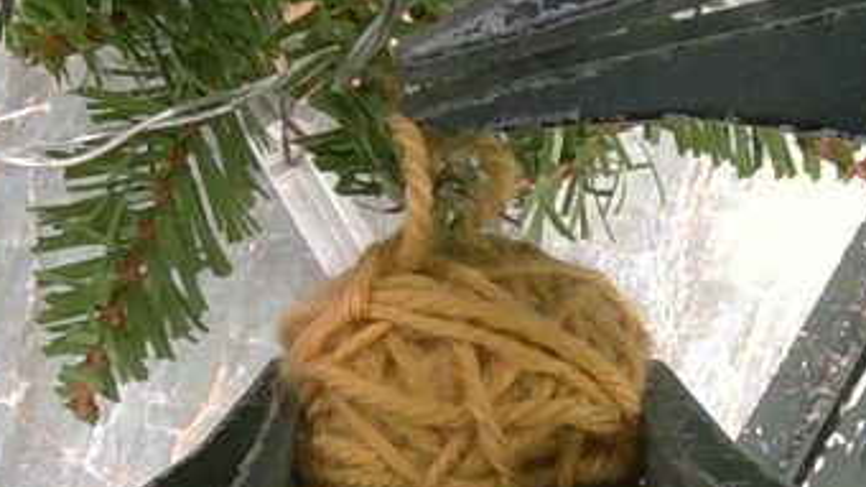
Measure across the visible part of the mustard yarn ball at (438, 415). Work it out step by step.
Actual size ~ 3.7 cm
Edge pixels: (298, 409), (641, 425)
Size in pixels = sqrt((641 - 298)**2 + (425 - 409)**2) = 343 px
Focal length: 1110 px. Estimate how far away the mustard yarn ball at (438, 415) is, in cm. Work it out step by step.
Distance = focal length * actual size / size in pixels = 1110 * 3.7 / 343 = 12.0 cm
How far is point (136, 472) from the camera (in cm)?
40.9
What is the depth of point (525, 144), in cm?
18.5
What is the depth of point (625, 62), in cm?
10.4
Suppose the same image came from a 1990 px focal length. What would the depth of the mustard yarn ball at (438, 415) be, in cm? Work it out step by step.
Distance = focal length * actual size / size in pixels = 1990 * 3.7 / 343 = 21.5 cm
